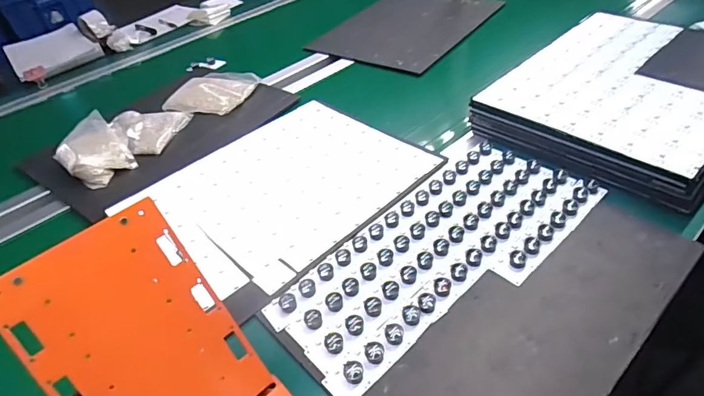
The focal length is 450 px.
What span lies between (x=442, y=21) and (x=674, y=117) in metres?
0.69

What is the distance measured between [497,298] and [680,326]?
1.970ft

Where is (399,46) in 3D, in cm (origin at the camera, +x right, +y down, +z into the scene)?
(12.2, -38.7, 116.2)

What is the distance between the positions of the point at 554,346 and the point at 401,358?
17.3cm

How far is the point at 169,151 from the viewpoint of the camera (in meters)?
0.90

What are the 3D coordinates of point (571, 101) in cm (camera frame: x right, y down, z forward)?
(37.2, -16.4, 77.1)

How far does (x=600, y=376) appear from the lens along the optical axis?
0.49 meters

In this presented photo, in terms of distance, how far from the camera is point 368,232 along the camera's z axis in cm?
67.0

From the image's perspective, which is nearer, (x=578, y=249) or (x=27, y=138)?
(x=578, y=249)

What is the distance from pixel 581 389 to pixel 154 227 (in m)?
0.47

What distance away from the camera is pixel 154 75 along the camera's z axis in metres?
1.37

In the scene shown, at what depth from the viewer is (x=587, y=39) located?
90.0 centimetres

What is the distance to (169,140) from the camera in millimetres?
909

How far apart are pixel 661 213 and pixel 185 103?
0.92 m

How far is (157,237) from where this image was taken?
451mm

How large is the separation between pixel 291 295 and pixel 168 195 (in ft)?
1.07

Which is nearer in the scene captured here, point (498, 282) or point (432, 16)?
point (498, 282)

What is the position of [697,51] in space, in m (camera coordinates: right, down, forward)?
(0.735, -0.311, 0.966)

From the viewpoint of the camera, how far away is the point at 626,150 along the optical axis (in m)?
0.66

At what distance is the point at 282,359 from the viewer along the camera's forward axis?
1.784 ft

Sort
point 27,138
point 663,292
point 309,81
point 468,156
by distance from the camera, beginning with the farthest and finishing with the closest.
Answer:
point 27,138, point 309,81, point 468,156, point 663,292

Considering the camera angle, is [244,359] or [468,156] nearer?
[244,359]

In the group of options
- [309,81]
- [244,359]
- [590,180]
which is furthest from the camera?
[309,81]
